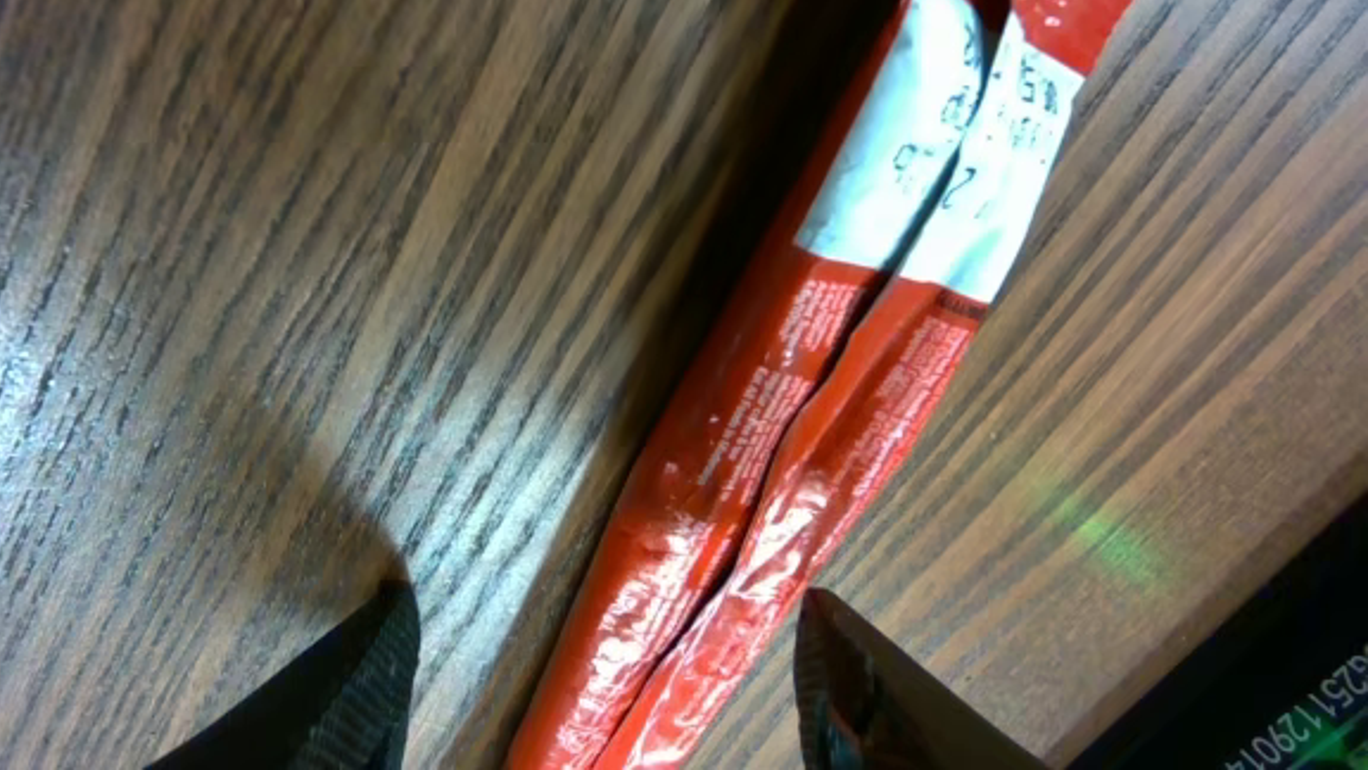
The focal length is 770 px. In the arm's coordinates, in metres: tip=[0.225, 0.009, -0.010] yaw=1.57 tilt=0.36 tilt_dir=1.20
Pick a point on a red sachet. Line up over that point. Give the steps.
Red sachet: pixel (846, 367)
Where the gripper would land: (599, 622)
Gap right in the image ≈ 0.025 m
Gap up in the image ≈ 0.035 m
Image right, in the arm's axes = (cos(yaw), sin(yaw)) = (cos(1.57), sin(1.57)) = (0.001, 1.000)
Image up, in the arm's axes = (-sin(yaw), cos(yaw)) = (-1.000, 0.001)
Move = gap right · image right + gap up · image up = 0.025 · (0.001, 1.000) + 0.035 · (-1.000, 0.001) = (-0.035, 0.025) m
Goal = tip + move = (0.225, 0.009) + (-0.035, 0.025) = (0.190, 0.034) m
Distance to move = √((-0.035)² + 0.025²) = 0.043 m
Lined up before the move (within 0.02 m)? 0.043 ≥ 0.02, so no
